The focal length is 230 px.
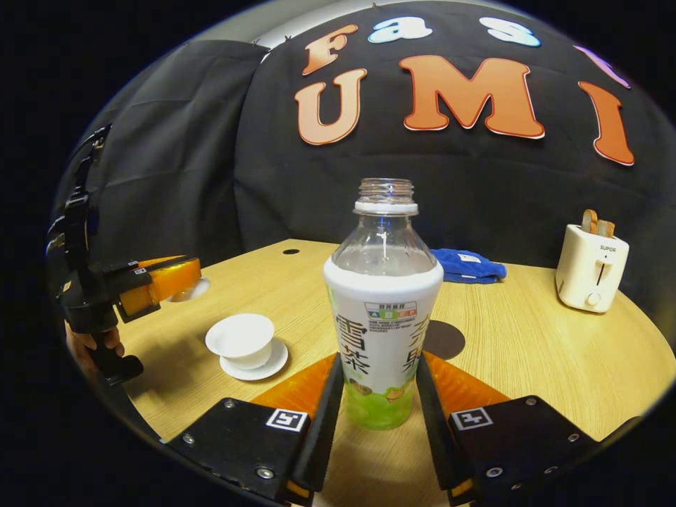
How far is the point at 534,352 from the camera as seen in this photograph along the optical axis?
177mm

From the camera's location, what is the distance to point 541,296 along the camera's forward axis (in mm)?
287

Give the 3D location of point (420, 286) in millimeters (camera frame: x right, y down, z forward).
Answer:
(32, 15, 83)

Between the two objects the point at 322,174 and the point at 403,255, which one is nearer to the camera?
the point at 403,255

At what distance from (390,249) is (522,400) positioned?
102 millimetres

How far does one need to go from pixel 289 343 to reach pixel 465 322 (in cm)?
25.5

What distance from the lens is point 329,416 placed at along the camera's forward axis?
3.32 inches

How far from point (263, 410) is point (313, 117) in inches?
29.86

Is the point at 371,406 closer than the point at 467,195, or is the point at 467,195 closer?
the point at 371,406

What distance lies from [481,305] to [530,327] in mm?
100

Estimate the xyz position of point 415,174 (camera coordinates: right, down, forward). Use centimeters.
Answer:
(18.3, -22.2, 50.3)

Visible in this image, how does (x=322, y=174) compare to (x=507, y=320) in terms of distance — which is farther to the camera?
(x=322, y=174)

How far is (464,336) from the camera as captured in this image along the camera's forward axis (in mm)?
250

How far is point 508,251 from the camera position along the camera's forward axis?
0.428 meters

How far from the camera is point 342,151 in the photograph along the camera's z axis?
58.1 cm

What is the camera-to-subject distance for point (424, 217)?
1.731 feet

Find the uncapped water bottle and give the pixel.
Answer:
(382, 309)

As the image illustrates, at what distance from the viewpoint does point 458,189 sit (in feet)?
1.482
